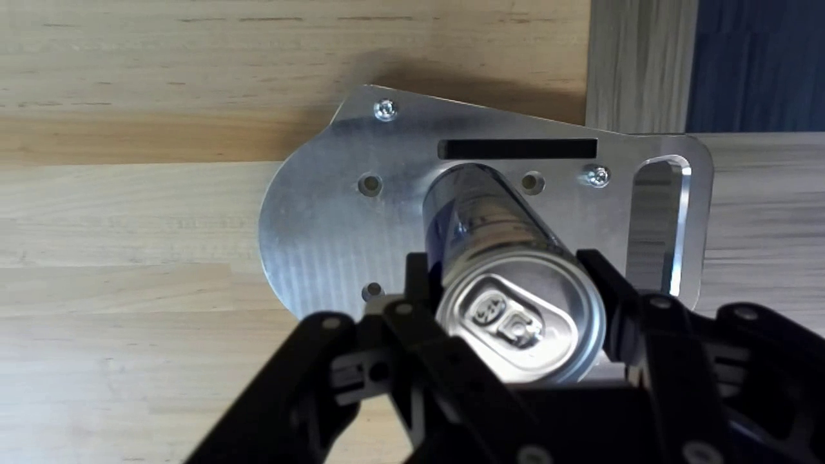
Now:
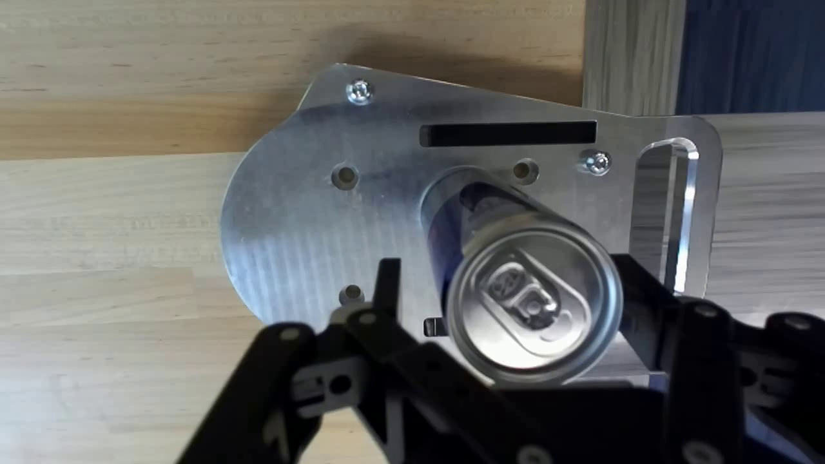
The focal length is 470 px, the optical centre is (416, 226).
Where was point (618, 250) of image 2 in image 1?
[616, 258]
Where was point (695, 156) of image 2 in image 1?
[688, 172]
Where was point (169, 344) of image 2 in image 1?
[206, 333]
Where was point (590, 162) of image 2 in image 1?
[591, 175]
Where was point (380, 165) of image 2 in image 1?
[402, 175]
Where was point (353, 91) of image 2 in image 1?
[380, 109]
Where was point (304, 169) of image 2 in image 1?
[334, 177]
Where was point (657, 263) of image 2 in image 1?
[653, 270]
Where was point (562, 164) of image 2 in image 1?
[566, 177]
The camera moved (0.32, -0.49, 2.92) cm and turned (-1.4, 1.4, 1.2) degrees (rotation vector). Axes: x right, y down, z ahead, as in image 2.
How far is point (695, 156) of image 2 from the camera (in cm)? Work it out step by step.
In image 1: (688, 172)
Lens distortion: small
With the camera's turn undone = (688, 172) rotated by (1.4, -1.4, -1.2) degrees = (672, 156)
Disparity in x = 672 - 695 = -23 px
Pixels from centre = 672 - 416 = 256 px
Depth = (focal length * move right - pixels from centre * move ahead) / disparity = (470 * 0.32 - 256 * 2.92) / (-23) = (150.4 - 747.52) / (-23) = -597.12 / (-23) = 26.0 cm
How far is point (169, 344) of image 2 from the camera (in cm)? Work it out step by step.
In image 1: (206, 333)
Lens distortion: small
With the camera's turn undone = (206, 333) rotated by (1.4, -1.4, -1.2) degrees = (195, 327)
Disparity in x = 195 - 169 = 26 px
Pixels from centre = 195 - 416 = -221 px
Depth = (focal length * move right - pixels from centre * move ahead) / disparity = (470 * 0.32 - (-221) * 2.92) / 26 = (150.4 - (-645.32)) / 26 = 795.72 / 26 = 30.6 cm
